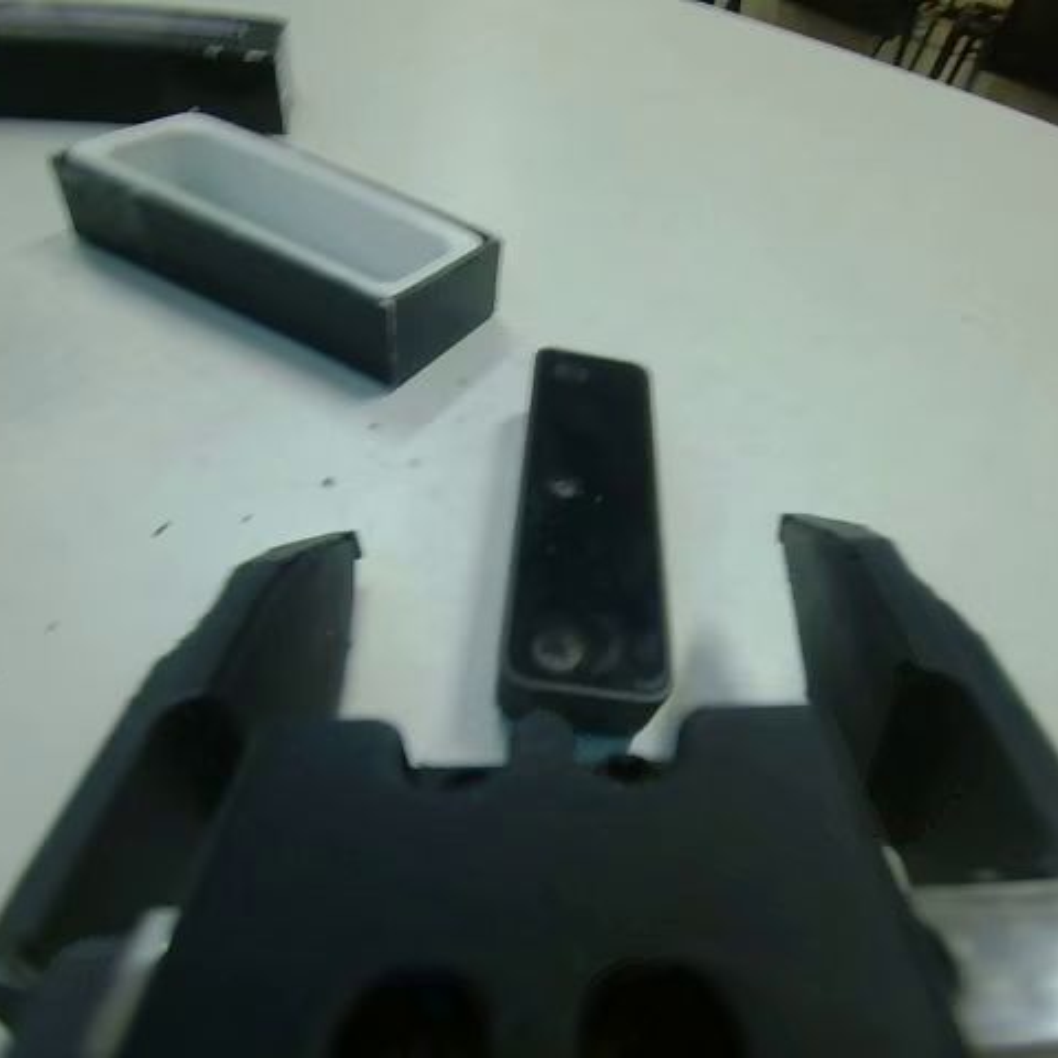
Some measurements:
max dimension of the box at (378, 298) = 11 cm
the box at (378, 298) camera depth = 14 cm
